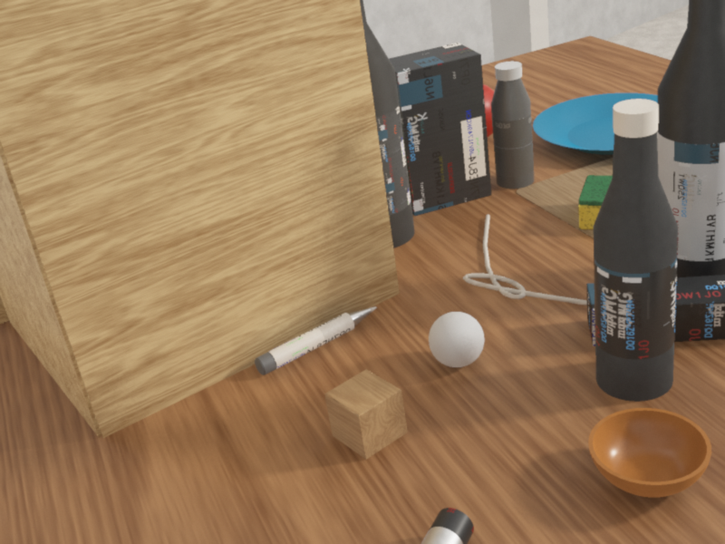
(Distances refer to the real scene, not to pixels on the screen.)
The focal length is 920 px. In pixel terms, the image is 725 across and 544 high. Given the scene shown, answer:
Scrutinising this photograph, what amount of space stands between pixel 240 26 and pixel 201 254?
188 mm

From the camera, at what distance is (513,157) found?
1071 millimetres

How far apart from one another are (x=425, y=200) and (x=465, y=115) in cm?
10.7

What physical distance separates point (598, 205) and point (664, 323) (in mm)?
288

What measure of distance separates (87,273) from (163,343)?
96 mm

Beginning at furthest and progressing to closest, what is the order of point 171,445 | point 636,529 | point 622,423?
point 171,445, point 622,423, point 636,529

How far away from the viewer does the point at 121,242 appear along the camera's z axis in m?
0.725

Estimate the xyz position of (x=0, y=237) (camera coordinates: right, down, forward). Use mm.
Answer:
(-315, -30, 801)

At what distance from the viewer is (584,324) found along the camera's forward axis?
824 mm

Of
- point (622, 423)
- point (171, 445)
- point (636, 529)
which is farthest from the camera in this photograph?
point (171, 445)

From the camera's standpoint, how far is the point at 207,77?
0.721m

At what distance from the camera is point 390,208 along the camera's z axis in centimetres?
98.0

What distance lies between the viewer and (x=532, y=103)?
1.340 m

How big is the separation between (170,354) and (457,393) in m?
0.245

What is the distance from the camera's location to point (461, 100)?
3.348ft

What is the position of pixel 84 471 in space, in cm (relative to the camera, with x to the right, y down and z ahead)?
(-22.3, 16.0, 73.7)

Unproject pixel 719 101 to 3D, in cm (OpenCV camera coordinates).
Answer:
(28.7, -13.7, 74.0)

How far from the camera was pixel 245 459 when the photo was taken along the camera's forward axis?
724 mm

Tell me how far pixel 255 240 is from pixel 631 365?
328mm

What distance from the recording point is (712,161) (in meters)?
0.765

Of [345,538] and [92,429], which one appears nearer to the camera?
[345,538]

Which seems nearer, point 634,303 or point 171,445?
point 634,303

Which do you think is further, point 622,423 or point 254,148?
point 254,148
